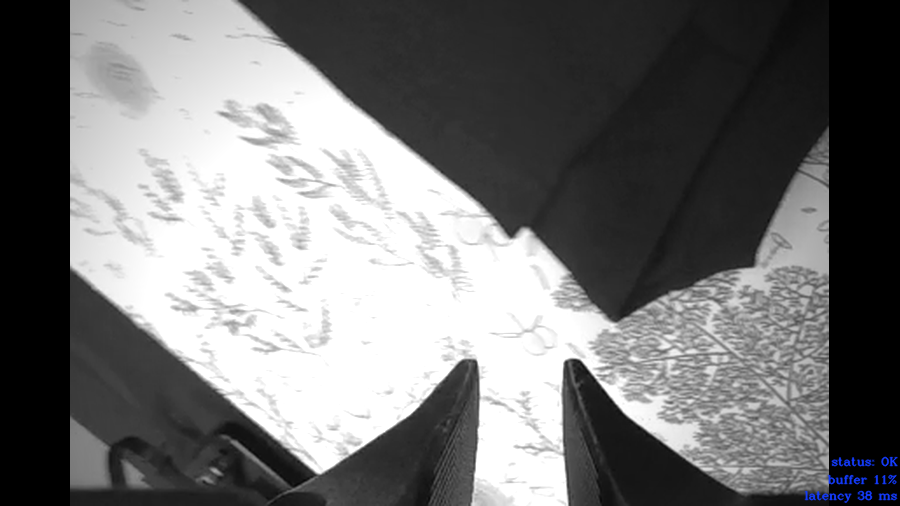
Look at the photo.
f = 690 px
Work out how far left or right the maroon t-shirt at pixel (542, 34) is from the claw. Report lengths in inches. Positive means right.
0.2

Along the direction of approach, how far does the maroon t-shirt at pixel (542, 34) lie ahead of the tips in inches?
3.4

